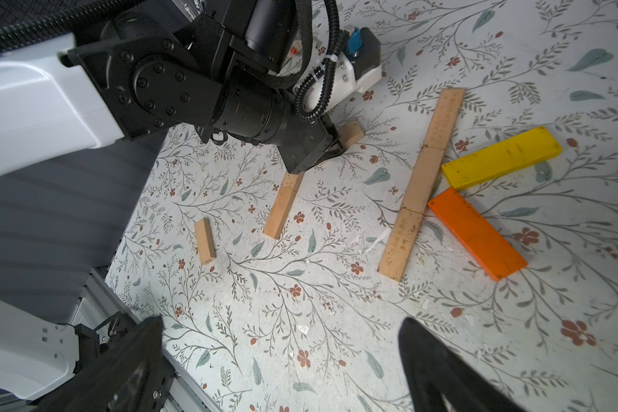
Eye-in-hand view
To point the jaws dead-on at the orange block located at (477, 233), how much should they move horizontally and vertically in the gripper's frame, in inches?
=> 7.6 in to the right; 1.9 in down
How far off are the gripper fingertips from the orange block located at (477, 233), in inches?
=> 9.4 in
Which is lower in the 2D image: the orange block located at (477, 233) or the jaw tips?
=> the jaw tips
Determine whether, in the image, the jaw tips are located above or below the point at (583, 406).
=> above
